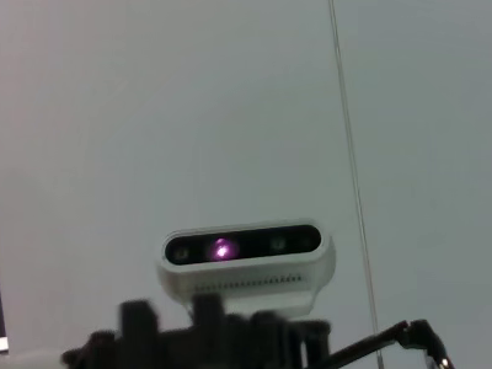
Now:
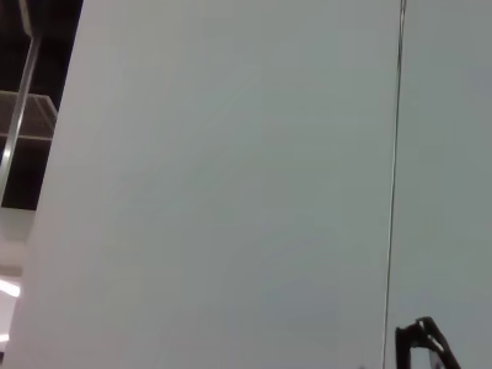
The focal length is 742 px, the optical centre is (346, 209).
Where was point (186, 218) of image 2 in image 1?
[120, 29]
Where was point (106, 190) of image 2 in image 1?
[30, 16]
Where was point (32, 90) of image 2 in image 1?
out of view
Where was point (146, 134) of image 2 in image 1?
out of view
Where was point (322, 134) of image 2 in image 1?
out of view
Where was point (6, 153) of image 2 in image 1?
out of view
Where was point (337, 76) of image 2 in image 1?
out of view
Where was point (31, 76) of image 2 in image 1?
out of view
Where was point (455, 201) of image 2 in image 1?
out of view
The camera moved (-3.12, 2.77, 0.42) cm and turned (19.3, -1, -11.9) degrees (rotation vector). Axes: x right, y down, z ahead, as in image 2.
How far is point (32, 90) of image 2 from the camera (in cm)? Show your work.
In image 1: out of view, so can't triangulate
Estimated depth ≈ 344.1 cm
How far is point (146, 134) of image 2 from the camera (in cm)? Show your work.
In image 1: out of view, so can't triangulate
Estimated depth ≈ 84.6 cm
